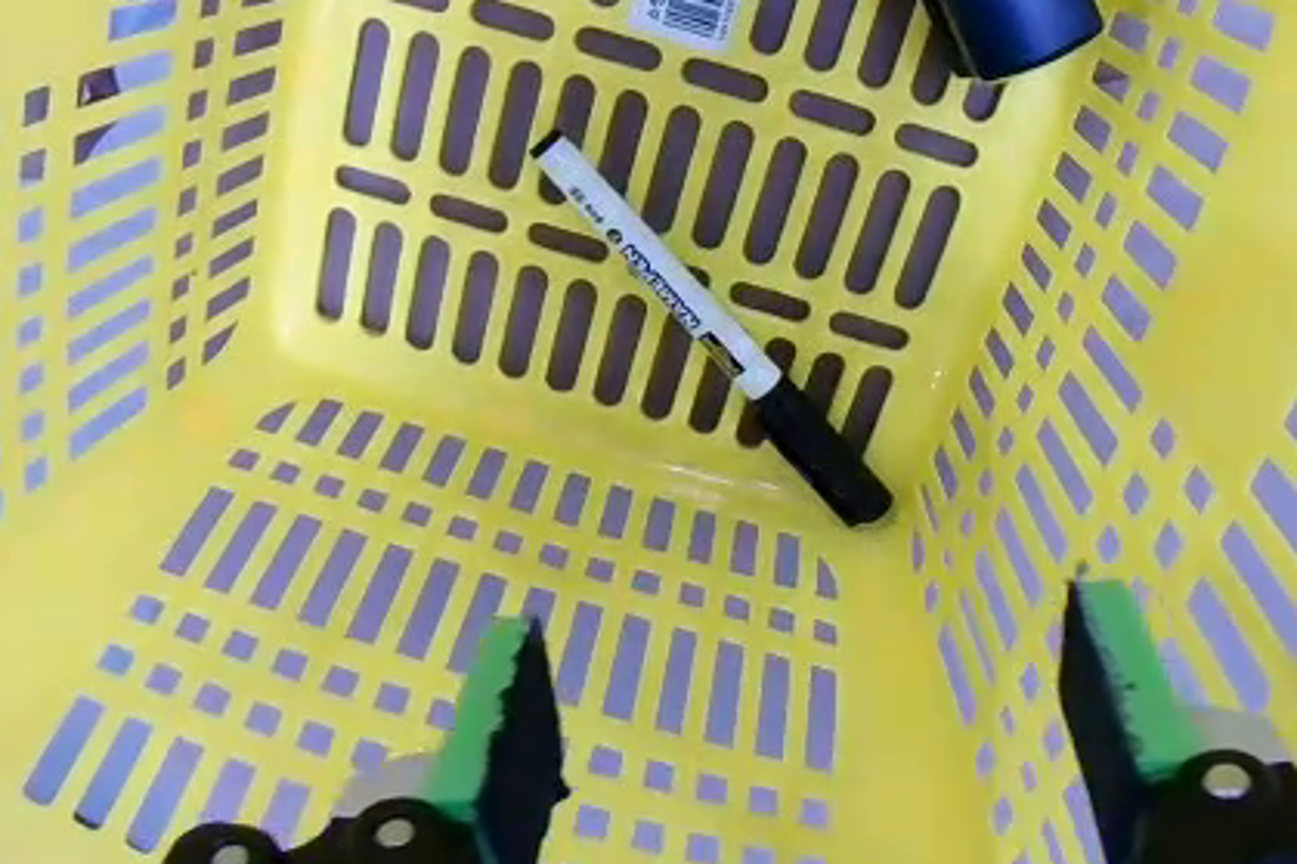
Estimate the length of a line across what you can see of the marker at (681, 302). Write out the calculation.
Actual size: about 13.7 cm
Opposite edges: (536, 144), (879, 518)
Size in the image = sqrt((879 - 536)^2 + (518 - 144)^2) = 507 px
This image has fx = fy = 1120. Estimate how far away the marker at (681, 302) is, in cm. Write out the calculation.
Depth = focal length * actual size / size in the image = 1120 * 13.7 / 507 = 30.3 cm
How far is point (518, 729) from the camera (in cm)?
12.8
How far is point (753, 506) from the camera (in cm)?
30.9
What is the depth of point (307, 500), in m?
0.264
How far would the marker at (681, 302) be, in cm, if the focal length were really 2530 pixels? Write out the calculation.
Depth = focal length * actual size / size in the image = 2530 * 13.7 / 507 = 68.4 cm
